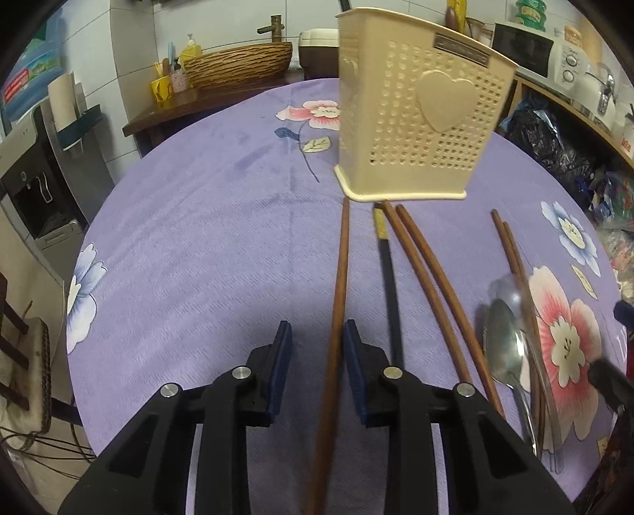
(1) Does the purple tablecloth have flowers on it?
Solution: Yes, the purple tablecloth has flowers on it.
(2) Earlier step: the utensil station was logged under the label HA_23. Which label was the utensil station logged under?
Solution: The utensil station was logged under the label HA_23.
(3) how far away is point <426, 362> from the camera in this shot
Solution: 11.6 centimetres
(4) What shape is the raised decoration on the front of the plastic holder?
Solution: The raised decoration is shaped like a heart.
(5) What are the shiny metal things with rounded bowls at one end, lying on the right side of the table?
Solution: They are metal spoons.
